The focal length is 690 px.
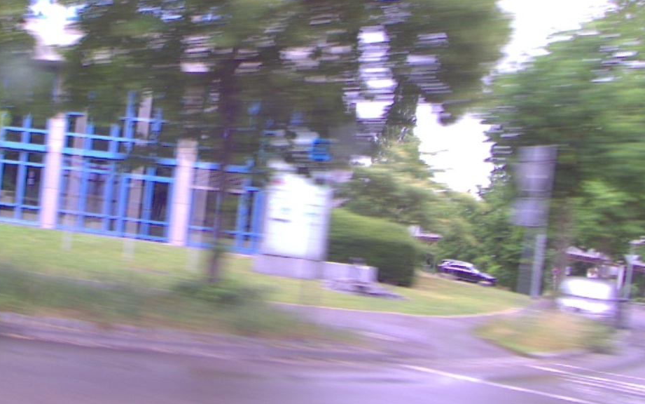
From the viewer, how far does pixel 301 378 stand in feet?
28.2

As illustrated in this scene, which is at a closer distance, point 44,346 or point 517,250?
point 44,346

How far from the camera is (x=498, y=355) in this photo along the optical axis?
13453 mm

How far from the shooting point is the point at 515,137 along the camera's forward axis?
1778 centimetres

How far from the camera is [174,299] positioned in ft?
35.8

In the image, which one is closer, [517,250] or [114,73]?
[114,73]

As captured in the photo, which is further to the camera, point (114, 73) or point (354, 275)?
point (354, 275)

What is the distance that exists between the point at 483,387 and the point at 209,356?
3850 mm

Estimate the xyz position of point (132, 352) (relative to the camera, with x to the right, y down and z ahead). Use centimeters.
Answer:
(-252, 191, 881)

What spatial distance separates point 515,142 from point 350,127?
23.6 ft

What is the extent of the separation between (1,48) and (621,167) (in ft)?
42.3

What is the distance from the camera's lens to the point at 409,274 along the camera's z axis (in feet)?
80.4

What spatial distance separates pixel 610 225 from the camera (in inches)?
1121

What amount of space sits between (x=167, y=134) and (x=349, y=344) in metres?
5.08

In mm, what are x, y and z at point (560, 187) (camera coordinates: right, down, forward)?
(5795, -312, 18127)

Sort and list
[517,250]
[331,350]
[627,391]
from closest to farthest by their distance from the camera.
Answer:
1. [331,350]
2. [627,391]
3. [517,250]

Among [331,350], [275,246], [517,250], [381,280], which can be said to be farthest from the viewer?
[517,250]

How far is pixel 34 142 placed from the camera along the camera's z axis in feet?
94.1

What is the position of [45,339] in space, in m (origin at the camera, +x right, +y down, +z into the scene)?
(-3.68, 1.76, 8.72)

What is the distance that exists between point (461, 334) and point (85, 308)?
28.5ft

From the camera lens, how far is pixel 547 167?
1539cm

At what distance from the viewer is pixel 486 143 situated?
62.7ft

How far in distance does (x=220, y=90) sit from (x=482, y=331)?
8.17 metres
